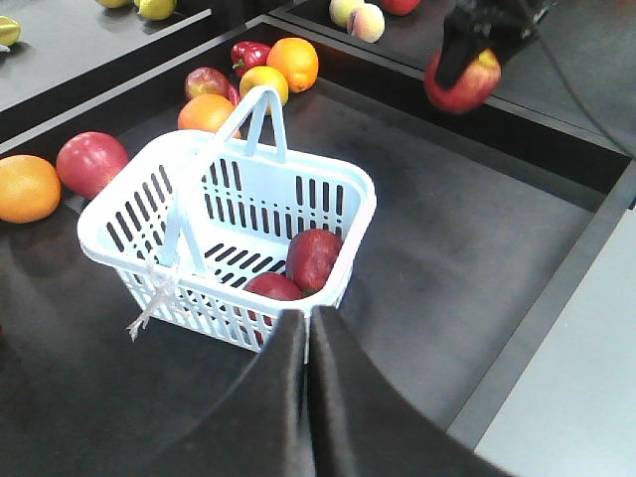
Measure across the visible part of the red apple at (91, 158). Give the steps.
Actual size: about 9.1 cm
Edge pixels: (66, 185), (112, 137)
Size in pixels = sqrt((112 - 66)^2 + (185 - 137)^2) = 66 px
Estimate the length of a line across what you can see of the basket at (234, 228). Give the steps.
Actual size: about 27.1 cm
Edge pixels: (128, 289), (349, 163)
Size in pixels = sqrt((349 - 128)^2 + (289 - 163)^2) = 254 px
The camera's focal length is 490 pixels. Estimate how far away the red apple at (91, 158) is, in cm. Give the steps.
Depth = focal length * actual size / size in pixels = 490 * 9.1 / 66 = 67.6 cm
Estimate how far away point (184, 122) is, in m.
0.743
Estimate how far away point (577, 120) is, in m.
0.696
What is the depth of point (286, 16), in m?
0.976
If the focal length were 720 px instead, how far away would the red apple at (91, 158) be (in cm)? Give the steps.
Depth = focal length * actual size / size in pixels = 720 * 9.1 / 66 = 99.3 cm
